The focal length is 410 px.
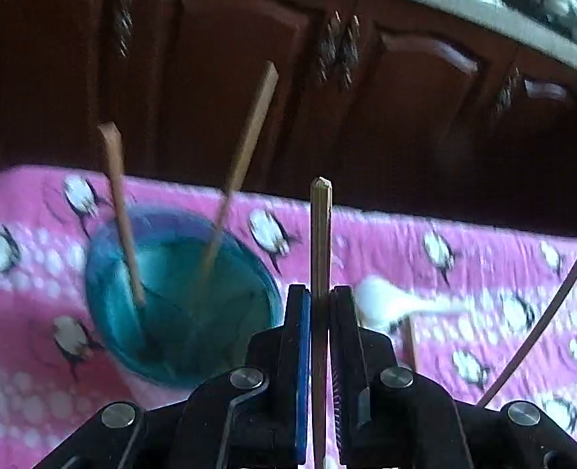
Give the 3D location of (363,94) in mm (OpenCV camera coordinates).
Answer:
(154, -292, 814)

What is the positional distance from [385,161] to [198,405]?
36.54 inches

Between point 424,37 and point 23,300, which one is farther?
point 424,37

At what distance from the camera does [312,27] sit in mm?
705

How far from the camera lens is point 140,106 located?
78.6 cm

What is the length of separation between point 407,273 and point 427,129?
56.8 cm

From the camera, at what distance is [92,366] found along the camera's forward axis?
303 millimetres

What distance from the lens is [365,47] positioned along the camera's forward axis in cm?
74.2

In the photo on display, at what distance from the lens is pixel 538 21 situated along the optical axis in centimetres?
98.9

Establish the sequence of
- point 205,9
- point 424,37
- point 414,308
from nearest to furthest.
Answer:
point 414,308 < point 205,9 < point 424,37

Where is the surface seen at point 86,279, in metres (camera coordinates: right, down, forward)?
(-0.114, 0.027, 0.212)

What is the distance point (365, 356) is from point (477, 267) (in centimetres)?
41.8

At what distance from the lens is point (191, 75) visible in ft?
2.467

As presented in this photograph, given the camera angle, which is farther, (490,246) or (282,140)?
(282,140)

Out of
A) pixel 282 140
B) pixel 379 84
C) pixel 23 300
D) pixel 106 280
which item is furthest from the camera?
pixel 282 140

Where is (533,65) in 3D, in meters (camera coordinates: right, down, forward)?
(0.571, -0.388, 0.779)

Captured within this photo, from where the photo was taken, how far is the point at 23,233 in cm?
34.4

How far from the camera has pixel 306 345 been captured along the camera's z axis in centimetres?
9.6

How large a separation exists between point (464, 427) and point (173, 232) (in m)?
0.241

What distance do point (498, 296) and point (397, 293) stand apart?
14.1 cm

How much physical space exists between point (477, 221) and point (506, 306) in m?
0.746

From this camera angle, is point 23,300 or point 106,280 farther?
point 23,300

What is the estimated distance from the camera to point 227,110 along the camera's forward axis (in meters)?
0.817
